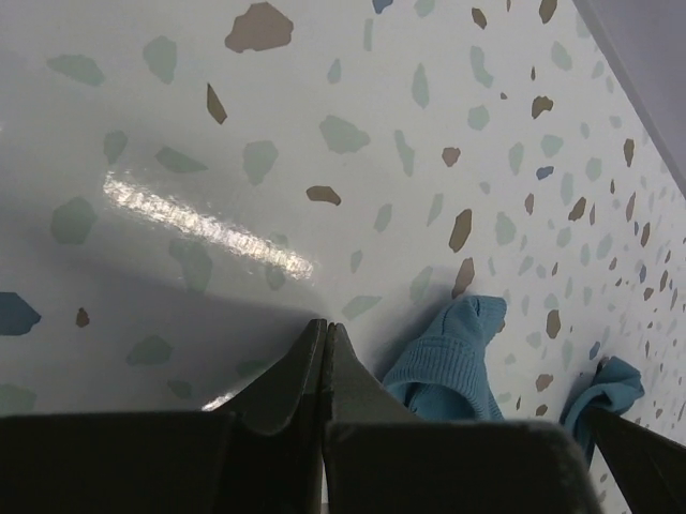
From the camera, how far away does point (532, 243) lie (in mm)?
225

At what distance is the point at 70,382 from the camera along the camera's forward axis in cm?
11.0

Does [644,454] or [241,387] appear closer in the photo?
[241,387]

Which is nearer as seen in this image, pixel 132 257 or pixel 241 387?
pixel 132 257

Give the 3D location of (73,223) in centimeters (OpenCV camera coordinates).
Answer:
(-6.9, -0.9, 10.4)

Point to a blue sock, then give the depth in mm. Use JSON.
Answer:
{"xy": [450, 353], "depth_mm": 158}

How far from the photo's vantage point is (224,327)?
0.433 ft

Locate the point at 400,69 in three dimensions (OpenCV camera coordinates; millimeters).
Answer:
(19, -71, 154)

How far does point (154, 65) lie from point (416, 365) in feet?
0.42

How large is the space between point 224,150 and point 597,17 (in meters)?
0.22

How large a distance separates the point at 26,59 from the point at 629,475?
33.7 cm

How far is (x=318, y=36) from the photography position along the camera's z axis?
5.24 inches

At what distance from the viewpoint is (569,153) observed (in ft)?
0.76

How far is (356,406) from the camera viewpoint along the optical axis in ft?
0.25

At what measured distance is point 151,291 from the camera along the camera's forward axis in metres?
0.12

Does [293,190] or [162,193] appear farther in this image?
[293,190]

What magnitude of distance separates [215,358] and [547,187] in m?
0.19

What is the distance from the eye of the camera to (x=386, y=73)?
5.94 inches
